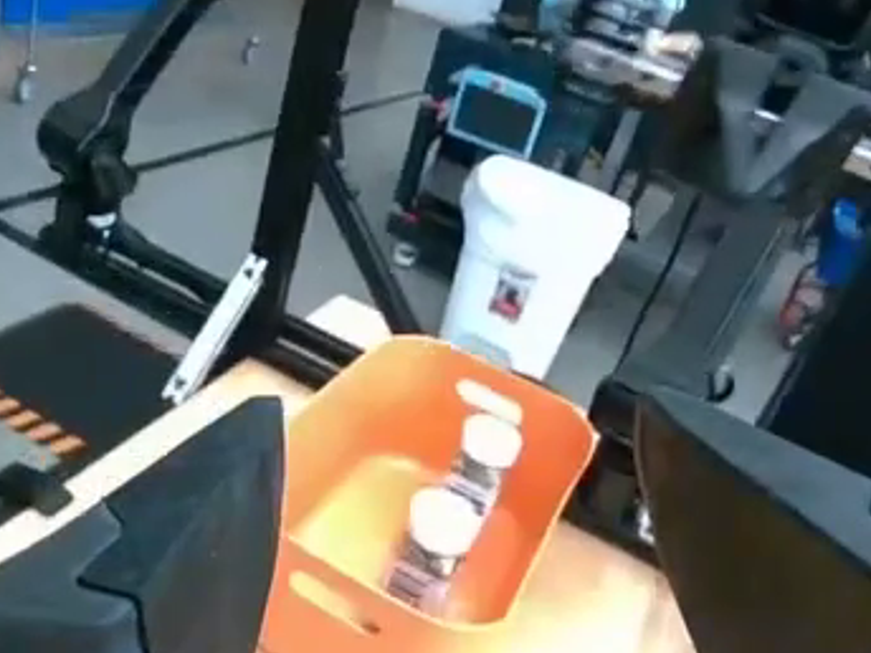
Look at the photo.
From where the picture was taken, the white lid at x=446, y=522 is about 0.511 m away.
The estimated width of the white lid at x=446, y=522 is 0.044 m.
